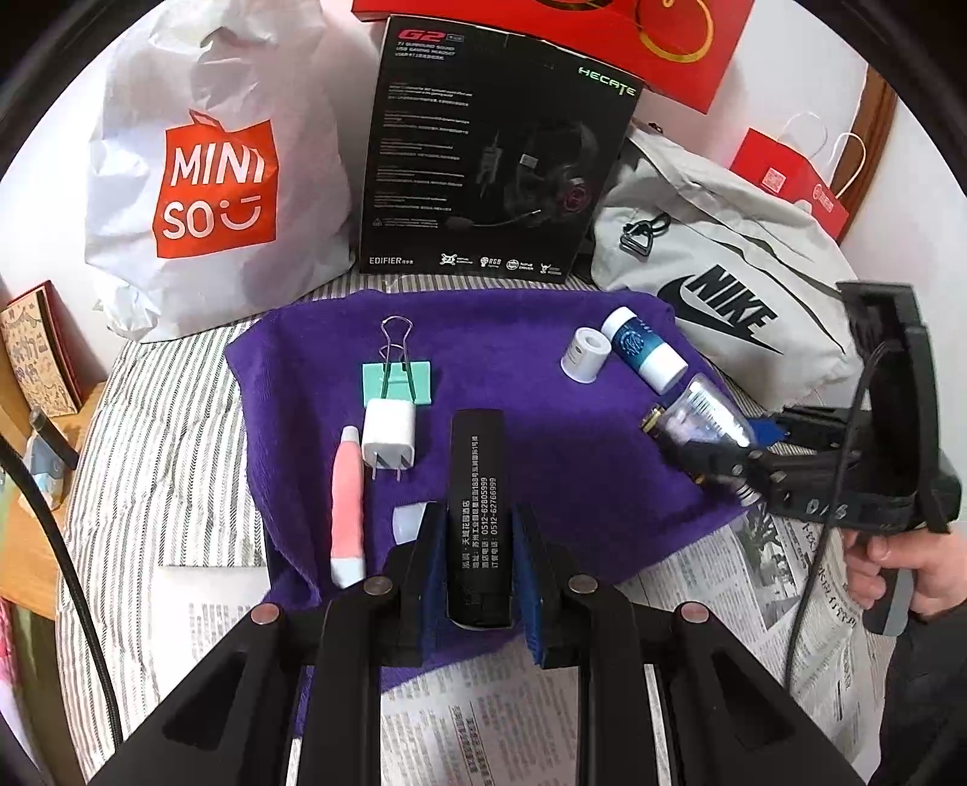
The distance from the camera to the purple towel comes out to 23.8cm.
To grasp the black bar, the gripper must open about 2.0cm.
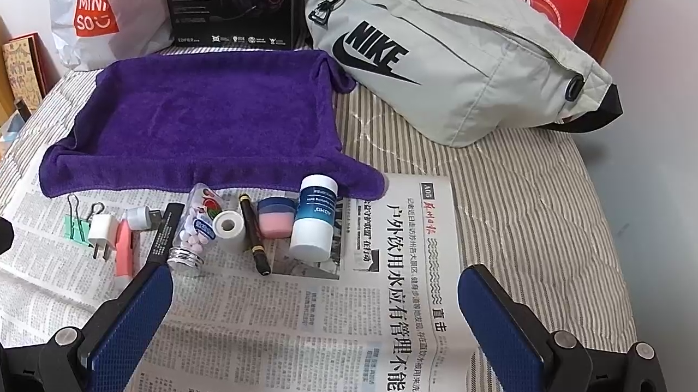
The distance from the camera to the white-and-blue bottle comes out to 29.1cm.
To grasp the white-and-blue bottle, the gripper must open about 3.5cm.
